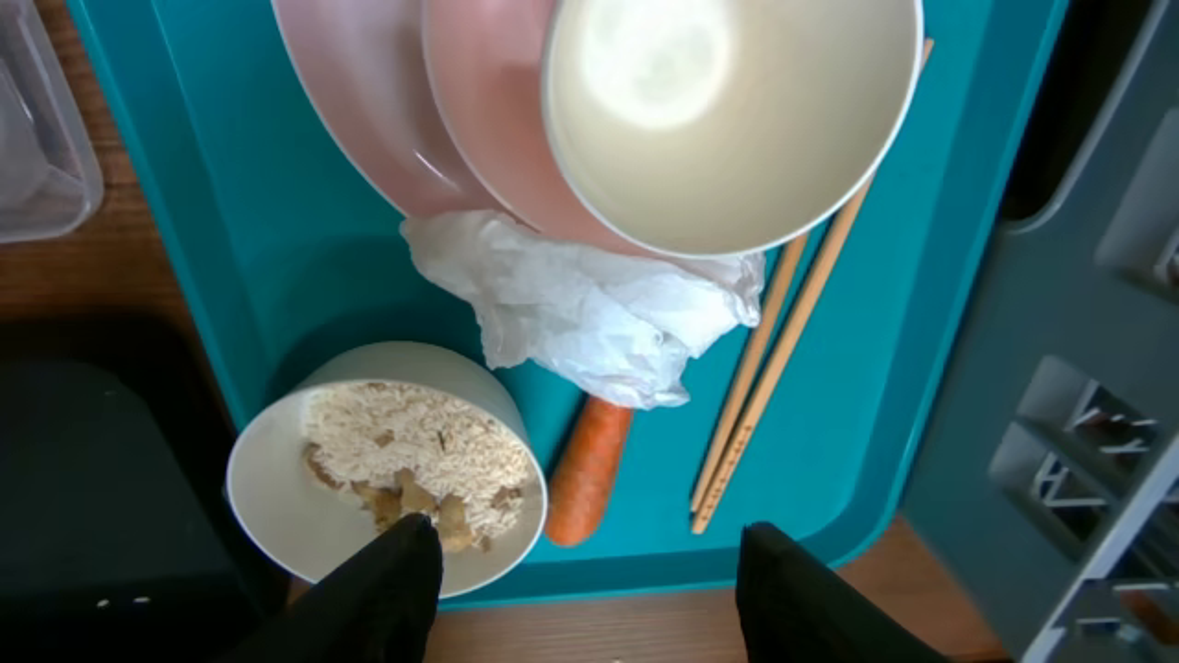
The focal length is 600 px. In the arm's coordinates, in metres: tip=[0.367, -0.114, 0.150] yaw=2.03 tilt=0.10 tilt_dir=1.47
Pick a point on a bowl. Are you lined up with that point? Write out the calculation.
Bowl: at (304, 525)
Going straight down, the gripper lands at: (562, 297)
Gap right in the image ≈ -0.111 m
Gap up in the image ≈ -0.123 m
Image right, in the arm's axes = (cos(yaw), sin(yaw)) = (cos(2.03), sin(2.03)) = (-0.443, 0.896)
Image up, in the arm's axes = (-sin(yaw), cos(yaw)) = (-0.896, -0.443)
Move = gap right · image right + gap up · image up = -0.111 · (-0.443, 0.896) + (-0.123) · (-0.896, -0.443) = (0.159, -0.045) m
Goal = tip + move = (0.367, -0.114) + (0.159, -0.045) = (0.526, -0.159) m
Length of the move = √(0.159² + (-0.045)²) = 0.165 m
Lined up (within 0.02 m)? 0.165 ≥ 0.02, so no
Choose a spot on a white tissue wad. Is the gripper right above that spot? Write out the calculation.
White tissue wad: at (592, 312)
Going straight down, the gripper lands at: (562, 297)
Gap right in the image ≈ 0.009 m
Gap up in the image ≈ -0.007 m
Image right, in the arm's axes = (cos(yaw), sin(yaw)) = (cos(2.03), sin(2.03)) = (-0.443, 0.896)
Image up, in the arm's axes = (-sin(yaw), cos(yaw)) = (-0.896, -0.443)
Move = gap right · image right + gap up · image up = 0.009 · (-0.443, 0.896) + (-0.007) · (-0.896, -0.443) = (0.002, 0.011) m
Goal = tip + move = (0.367, -0.114) + (0.002, 0.011) = (0.369, -0.103) m
Length of the move = √(0.002² + 0.011²) = 0.011 m
Lined up (within 0.02 m)? 0.011 < 0.02, so yes
